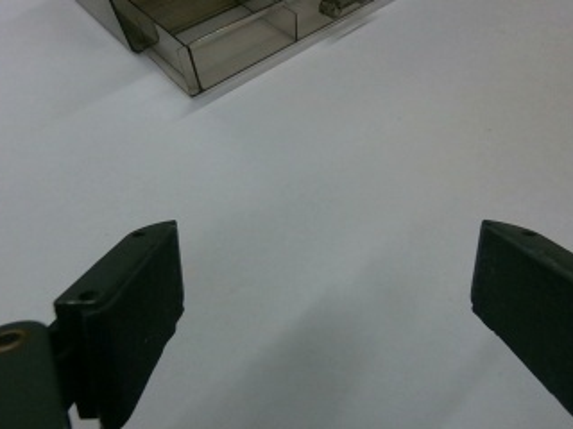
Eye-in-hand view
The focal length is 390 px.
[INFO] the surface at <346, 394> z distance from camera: 5.1in.
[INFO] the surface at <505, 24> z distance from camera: 9.7in.
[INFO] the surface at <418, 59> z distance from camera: 9.1in.
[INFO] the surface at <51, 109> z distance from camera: 9.0in.
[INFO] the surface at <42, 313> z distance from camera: 6.1in.
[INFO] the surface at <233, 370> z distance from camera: 5.4in.
